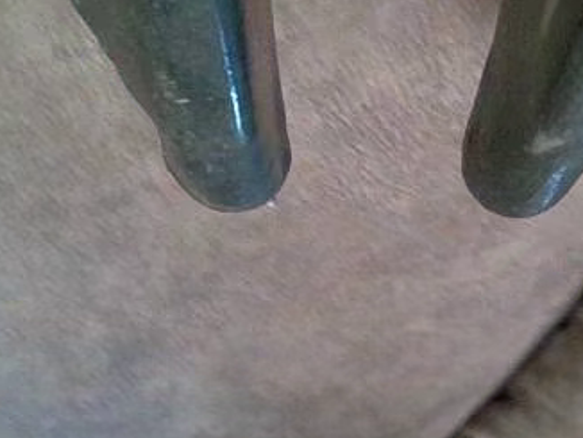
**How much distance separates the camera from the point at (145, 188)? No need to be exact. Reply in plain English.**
From the viewpoint of this photo, the point at (145, 188) is 25 cm away.

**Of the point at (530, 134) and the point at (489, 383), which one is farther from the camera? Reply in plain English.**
From the camera's viewpoint, the farther of the point at (489, 383) and the point at (530, 134) is the point at (489, 383).

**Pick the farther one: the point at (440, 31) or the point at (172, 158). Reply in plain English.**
Of the point at (440, 31) and the point at (172, 158), the more distant from the viewpoint is the point at (440, 31).

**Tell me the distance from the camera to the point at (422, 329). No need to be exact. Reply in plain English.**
The camera sees the point at (422, 329) at a depth of 32 cm.

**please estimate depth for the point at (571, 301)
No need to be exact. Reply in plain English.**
The estimated depth of the point at (571, 301) from the camera is 34 cm.

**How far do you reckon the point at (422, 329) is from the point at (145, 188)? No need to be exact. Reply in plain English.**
distance from the point at (422, 329) to the point at (145, 188) is roughly 15 cm

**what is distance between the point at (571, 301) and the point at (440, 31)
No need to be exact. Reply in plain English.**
The 3D distance between the point at (571, 301) and the point at (440, 31) comes to 17 cm.

